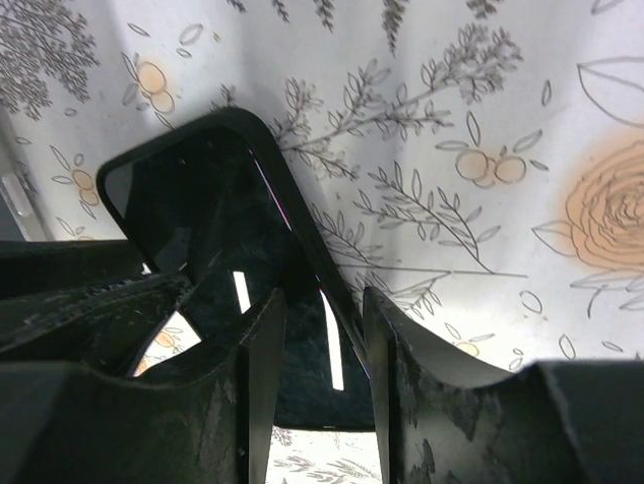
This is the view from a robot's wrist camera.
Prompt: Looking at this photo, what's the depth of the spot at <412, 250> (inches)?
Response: Around 5.4 in.

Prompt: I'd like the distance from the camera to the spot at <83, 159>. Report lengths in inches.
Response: Around 6.2 in.

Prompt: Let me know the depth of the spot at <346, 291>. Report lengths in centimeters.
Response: Around 15.2 cm.

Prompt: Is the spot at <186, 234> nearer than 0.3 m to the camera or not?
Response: Yes.

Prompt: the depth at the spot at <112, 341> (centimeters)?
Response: Around 13.0 cm.

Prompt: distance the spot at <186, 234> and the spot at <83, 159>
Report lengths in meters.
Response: Around 0.053 m.

